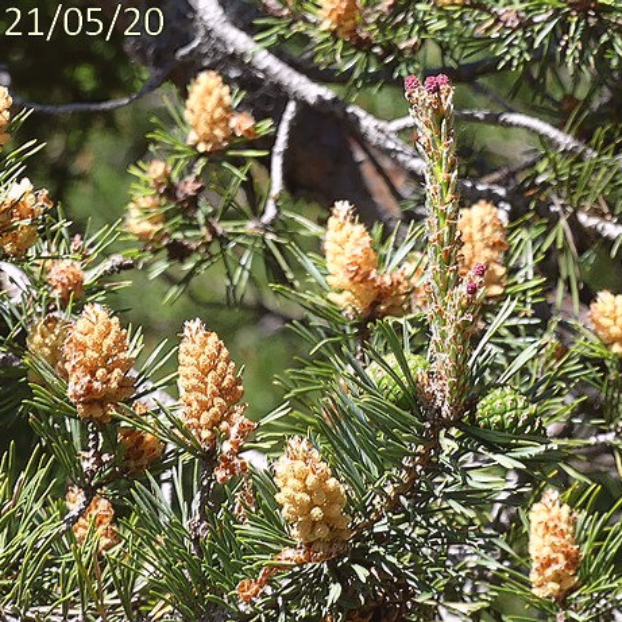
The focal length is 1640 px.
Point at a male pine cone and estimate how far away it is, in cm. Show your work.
Pixel: (207, 385)
Edge pixels: (197, 320), (215, 445)
Span in pixels = √((215 - 197)² + (445 - 320)²) = 126 px
Actual span ≈ 3.0 cm
Distance from the camera = focal length × actual span / span in pixels = 1640 × 3.0 / 126 = 39.0 cm
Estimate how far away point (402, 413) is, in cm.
36.2
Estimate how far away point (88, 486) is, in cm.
40.4
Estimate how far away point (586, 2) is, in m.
0.48
